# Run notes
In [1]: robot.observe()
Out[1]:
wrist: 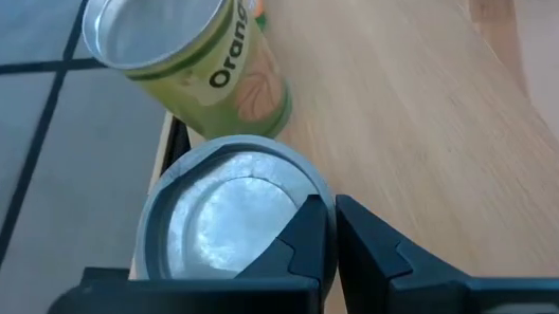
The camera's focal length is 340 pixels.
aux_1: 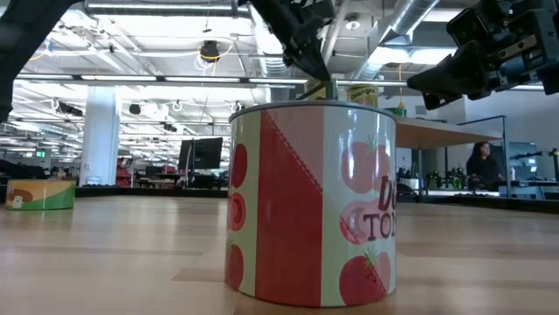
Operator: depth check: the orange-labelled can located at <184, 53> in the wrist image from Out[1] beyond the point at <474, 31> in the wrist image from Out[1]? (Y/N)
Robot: N
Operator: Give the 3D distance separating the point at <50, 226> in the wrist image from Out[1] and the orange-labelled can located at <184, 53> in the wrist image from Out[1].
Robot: 171.8 cm
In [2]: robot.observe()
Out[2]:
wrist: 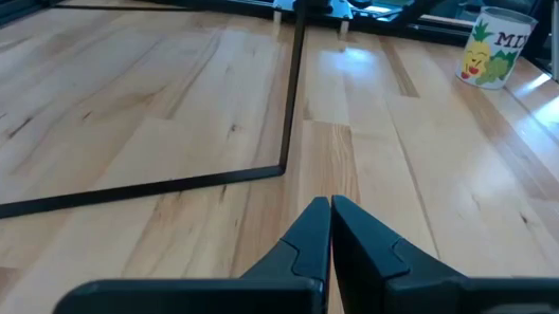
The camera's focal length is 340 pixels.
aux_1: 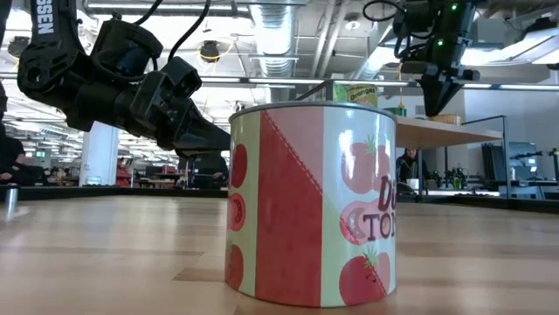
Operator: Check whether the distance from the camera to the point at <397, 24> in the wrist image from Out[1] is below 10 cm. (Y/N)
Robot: N
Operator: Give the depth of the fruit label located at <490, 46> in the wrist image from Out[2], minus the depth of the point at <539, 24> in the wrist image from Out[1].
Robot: 5.6 cm
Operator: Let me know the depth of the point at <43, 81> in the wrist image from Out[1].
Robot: 188.3 cm
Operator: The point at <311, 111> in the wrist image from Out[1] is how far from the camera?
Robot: 21.4 cm
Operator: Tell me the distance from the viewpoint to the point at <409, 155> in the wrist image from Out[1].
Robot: 18.5 cm
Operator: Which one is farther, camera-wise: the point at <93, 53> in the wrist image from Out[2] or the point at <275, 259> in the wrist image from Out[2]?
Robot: the point at <93, 53> in the wrist image from Out[2]
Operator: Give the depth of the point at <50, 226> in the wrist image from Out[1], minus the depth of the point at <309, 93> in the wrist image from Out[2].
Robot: 116.9 cm
